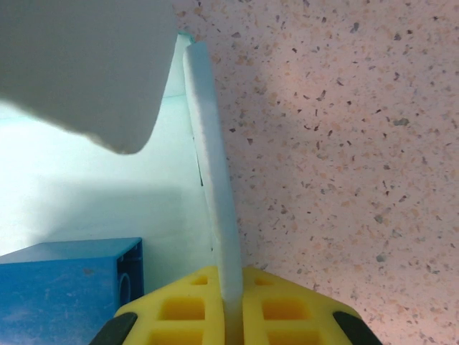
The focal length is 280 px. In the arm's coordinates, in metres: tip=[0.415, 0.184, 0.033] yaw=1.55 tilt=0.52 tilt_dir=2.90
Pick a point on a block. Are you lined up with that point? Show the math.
Block: pixel (62, 289)
Spot straight below the gripper: (227, 262)
Offset right in the picture: about -0.052 m
Offset up in the picture: about 0.001 m
Picture right, in the arm's axes = (cos(yaw), sin(yaw)) = (cos(1.55), sin(1.55)) = (0.021, 1.000)
Picture up, in the arm's axes = (-sin(yaw), cos(yaw)) = (-1.000, 0.021)
Move = offset right * picture right + offset up * picture up = -0.052 * (0.021, 1.000) + 0.001 * (-1.000, 0.021) = (-0.002, -0.052) m
Target = tip + move = (0.415, 0.184) + (-0.002, -0.052) = (0.413, 0.132) m
Length of the move = sqrt((-0.002)^2 + (-0.052)^2) = 0.052 m
Lined up (within 0.02 m)? 0.052 >= 0.02, so no
